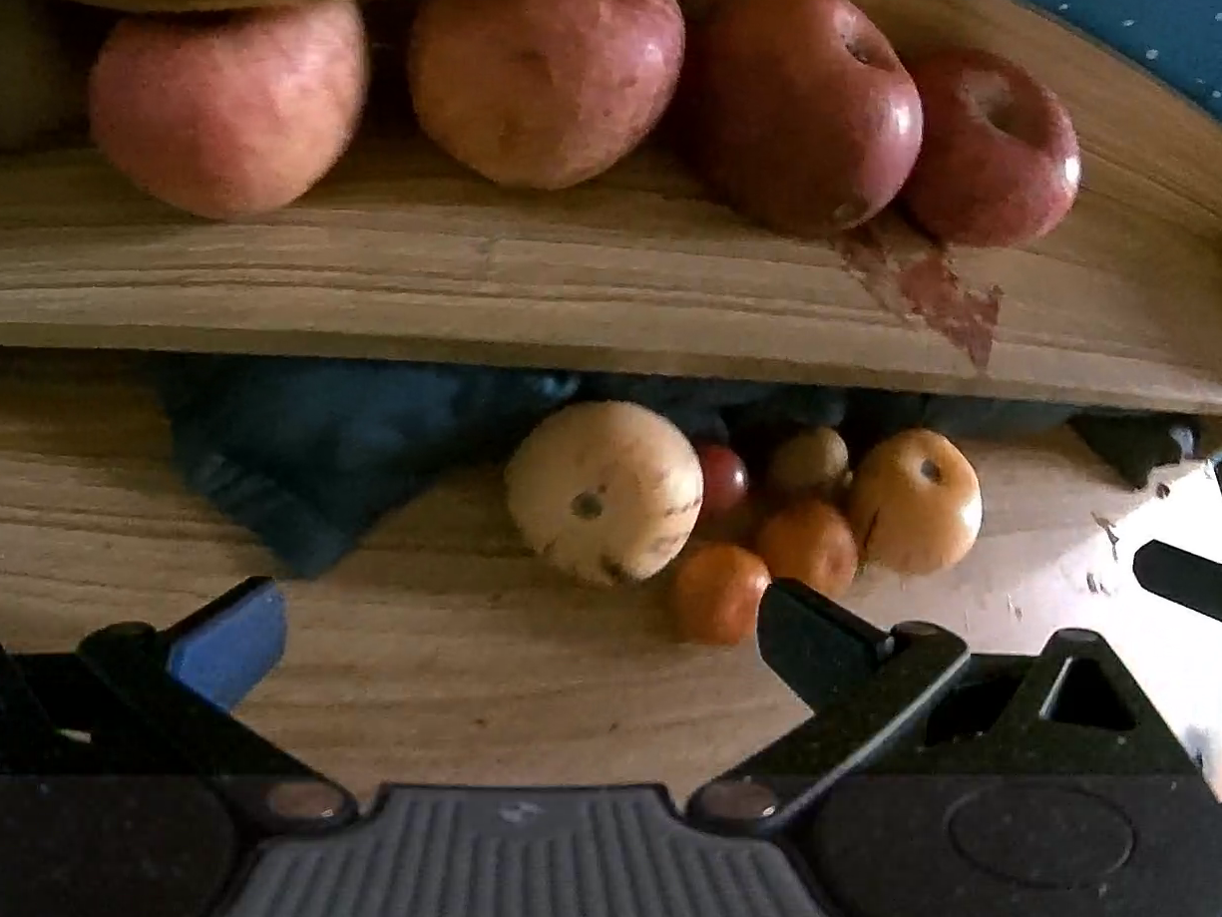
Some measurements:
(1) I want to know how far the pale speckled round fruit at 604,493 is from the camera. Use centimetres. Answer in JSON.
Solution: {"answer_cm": 17.9}
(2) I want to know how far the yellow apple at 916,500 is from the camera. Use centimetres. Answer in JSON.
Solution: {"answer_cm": 20.0}
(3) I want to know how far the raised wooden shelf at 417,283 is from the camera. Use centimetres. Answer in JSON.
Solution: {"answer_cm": 16.6}
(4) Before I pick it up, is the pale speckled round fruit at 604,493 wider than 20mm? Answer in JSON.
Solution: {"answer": true}
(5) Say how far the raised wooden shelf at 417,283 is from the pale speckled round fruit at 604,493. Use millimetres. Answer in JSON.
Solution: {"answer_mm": 67}
